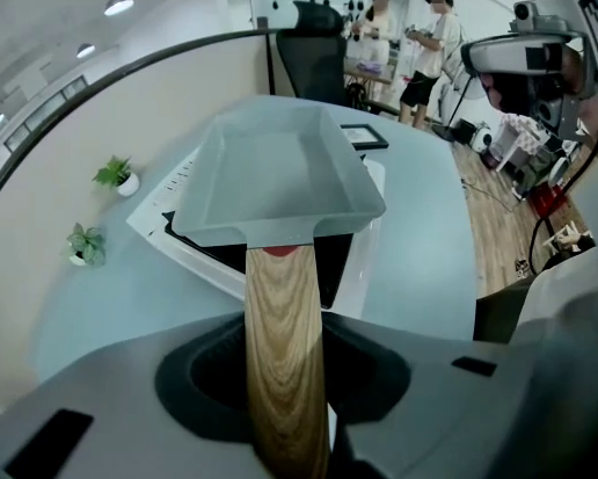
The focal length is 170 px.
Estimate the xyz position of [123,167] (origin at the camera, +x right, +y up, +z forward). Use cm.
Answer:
(-41.4, 16.6, 27.6)

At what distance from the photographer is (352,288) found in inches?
6.74

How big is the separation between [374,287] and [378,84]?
2.96 m

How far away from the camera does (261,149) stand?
0.18m

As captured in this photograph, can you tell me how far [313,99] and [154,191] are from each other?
3.044 feet

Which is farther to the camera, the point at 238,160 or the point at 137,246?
the point at 137,246

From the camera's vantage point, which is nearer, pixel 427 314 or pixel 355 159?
pixel 355 159

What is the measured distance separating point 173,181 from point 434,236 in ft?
1.54

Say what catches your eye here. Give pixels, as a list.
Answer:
- handle [284,361]
- pan [277,169]

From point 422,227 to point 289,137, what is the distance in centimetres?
28.8

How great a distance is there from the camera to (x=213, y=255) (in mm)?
176

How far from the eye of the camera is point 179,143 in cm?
42.5

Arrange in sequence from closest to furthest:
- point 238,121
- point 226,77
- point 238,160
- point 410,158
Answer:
point 238,160 < point 238,121 < point 410,158 < point 226,77

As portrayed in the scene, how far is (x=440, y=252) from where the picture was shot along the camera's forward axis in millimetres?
278

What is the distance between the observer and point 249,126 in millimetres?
190

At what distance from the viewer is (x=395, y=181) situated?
359 mm

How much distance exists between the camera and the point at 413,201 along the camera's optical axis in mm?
333

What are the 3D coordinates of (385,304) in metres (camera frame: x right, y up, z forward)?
(0.122, -0.092, 0.233)
